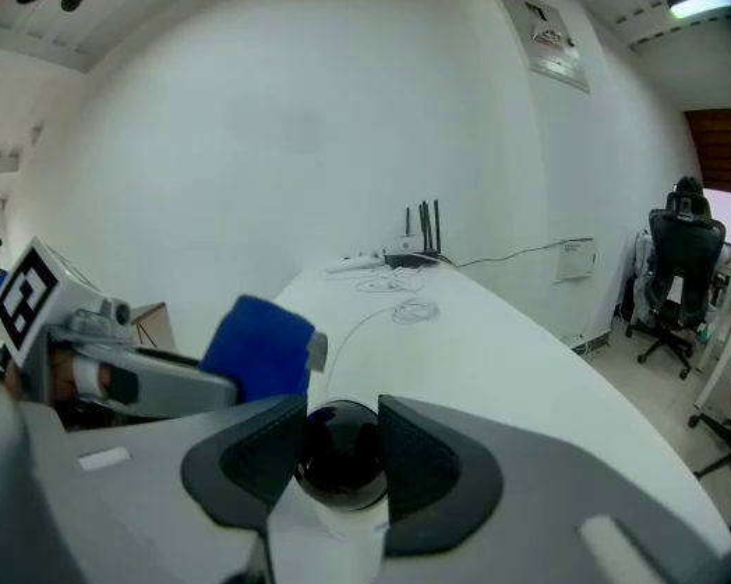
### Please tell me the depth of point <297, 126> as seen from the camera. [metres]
0.750 metres

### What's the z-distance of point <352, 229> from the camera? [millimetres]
935 millimetres

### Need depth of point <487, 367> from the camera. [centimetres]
26.7 centimetres

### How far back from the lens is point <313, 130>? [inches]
30.1 inches

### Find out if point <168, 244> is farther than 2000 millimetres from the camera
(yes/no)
no

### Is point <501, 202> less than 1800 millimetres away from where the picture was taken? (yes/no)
yes

